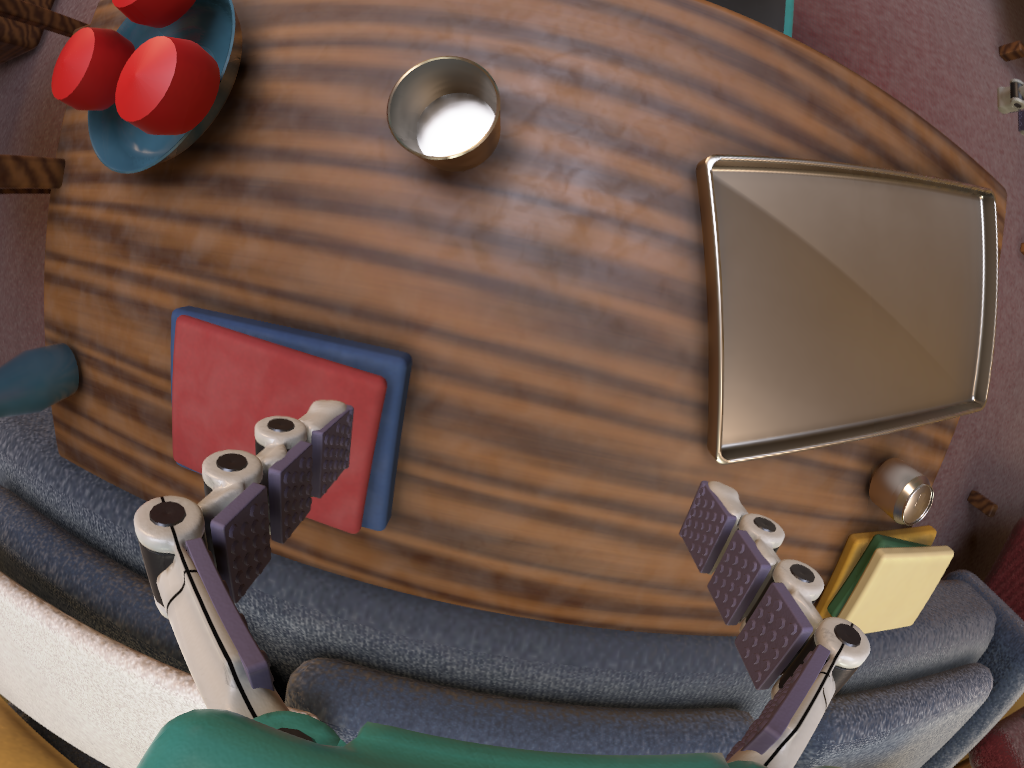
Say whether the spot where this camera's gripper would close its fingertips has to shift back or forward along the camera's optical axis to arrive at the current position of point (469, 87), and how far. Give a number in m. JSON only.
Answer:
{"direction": "forward", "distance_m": 0.246}

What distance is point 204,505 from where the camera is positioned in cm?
7.8

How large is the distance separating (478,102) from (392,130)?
0.382ft

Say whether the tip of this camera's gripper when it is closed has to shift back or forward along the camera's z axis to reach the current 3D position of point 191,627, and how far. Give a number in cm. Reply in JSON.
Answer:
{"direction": "back", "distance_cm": 9.2}

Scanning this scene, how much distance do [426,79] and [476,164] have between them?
0.10m

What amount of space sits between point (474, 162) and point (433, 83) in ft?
0.30

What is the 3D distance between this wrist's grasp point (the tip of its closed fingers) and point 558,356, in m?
0.35

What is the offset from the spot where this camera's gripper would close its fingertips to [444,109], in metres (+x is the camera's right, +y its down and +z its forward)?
(-0.074, -0.313, 0.269)

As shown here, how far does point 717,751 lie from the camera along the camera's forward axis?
1.546ft

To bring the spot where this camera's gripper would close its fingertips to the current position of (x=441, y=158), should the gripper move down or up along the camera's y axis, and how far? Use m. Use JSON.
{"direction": "up", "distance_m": 0.221}

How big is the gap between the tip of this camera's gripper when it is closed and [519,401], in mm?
362

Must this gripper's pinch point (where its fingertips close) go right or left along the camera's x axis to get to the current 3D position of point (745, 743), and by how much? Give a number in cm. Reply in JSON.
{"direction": "right", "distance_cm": 3.6}

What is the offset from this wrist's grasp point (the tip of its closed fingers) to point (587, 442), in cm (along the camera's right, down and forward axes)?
(8.2, 3.7, 37.3)

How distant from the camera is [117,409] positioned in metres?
0.54

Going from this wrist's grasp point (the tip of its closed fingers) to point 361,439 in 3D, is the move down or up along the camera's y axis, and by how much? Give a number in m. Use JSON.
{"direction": "down", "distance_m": 0.028}

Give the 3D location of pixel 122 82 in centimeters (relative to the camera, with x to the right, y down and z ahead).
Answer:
(-37.9, -29.4, 26.5)

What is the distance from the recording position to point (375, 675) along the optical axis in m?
0.52

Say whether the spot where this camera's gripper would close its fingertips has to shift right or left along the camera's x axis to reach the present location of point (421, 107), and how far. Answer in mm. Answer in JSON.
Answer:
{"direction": "left", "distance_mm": 97}

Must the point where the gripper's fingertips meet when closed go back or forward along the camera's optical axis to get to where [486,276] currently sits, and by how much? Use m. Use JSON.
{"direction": "forward", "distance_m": 0.326}

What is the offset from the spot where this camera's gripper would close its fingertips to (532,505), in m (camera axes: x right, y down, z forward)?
(0.020, 0.117, 0.398)
